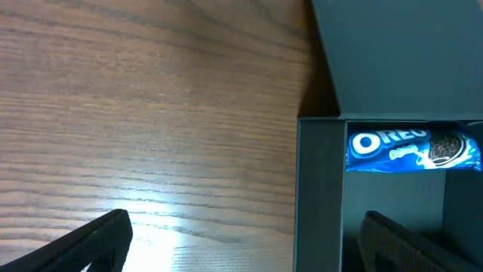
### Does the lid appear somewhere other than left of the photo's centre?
yes

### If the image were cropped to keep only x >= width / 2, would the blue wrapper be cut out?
no

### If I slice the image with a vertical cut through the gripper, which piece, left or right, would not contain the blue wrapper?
left

